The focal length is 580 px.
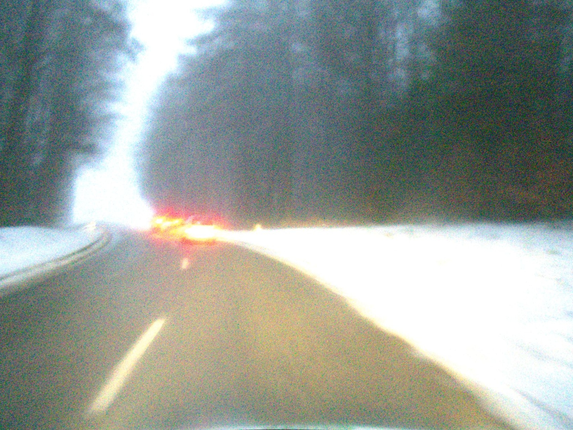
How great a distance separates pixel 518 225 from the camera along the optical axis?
13.3 m

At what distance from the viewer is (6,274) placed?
13004 millimetres

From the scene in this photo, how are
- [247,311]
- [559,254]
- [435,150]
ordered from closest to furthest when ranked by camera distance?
[247,311], [559,254], [435,150]

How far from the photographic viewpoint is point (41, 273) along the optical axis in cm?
1367

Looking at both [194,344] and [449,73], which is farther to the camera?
[449,73]

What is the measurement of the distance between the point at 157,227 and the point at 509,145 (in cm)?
3310

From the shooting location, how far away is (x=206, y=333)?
23.6ft

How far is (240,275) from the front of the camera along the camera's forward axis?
14288 mm

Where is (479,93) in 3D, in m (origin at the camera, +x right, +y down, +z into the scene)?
(5.81, -3.47, 17.44)

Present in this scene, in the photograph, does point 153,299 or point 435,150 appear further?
point 435,150

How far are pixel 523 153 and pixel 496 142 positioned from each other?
3435 millimetres

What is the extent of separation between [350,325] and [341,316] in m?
0.65

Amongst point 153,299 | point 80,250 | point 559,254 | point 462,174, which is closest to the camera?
point 153,299

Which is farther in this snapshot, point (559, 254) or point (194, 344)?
point (559, 254)

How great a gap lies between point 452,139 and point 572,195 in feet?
21.3

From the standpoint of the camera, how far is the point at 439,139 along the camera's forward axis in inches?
742

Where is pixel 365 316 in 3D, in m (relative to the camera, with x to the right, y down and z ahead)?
(1.16, 1.42, 8.54)

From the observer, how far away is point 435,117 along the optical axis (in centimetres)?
1978

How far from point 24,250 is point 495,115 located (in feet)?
46.7

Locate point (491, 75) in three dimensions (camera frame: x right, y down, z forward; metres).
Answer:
(5.62, -3.63, 15.92)

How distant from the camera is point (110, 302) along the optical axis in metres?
9.63

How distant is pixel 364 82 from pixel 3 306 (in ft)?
65.5

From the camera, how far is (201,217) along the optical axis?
96.8 feet
